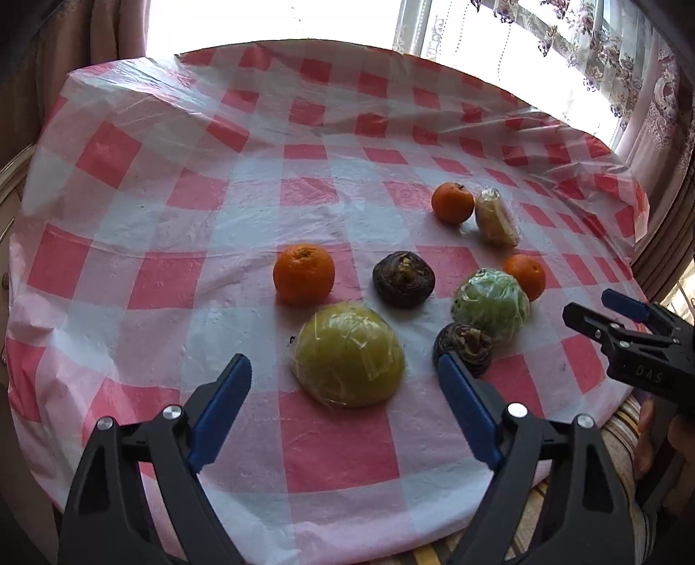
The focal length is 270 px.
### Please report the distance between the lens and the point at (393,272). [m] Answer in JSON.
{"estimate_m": 0.168}

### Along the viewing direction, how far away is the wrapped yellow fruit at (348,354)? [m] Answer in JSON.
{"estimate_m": 0.123}

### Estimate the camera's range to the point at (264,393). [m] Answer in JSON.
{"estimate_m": 0.130}

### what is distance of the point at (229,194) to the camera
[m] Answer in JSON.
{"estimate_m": 0.239}

